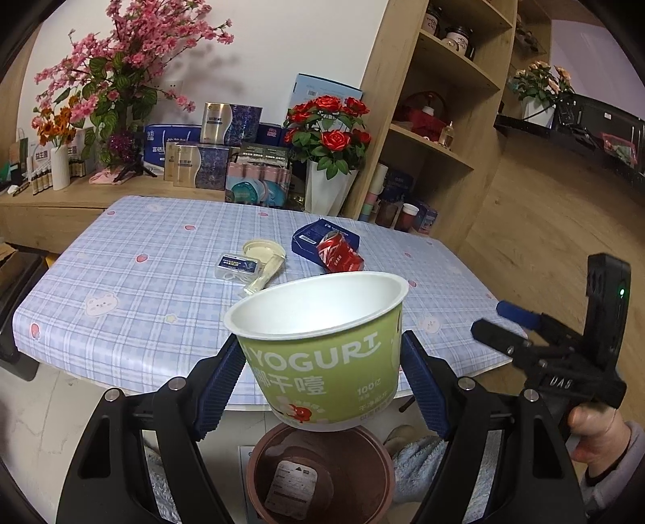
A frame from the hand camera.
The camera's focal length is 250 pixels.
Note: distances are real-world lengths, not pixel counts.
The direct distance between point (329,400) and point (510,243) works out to 97.2 cm.
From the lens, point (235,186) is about 70.9 cm away.
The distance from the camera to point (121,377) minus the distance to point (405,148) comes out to -80.9 cm.
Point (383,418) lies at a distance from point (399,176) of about 102.6 cm.
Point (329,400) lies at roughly 8.5 cm from the camera.
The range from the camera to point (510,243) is 73.1 cm.
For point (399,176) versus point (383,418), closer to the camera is point (383,418).
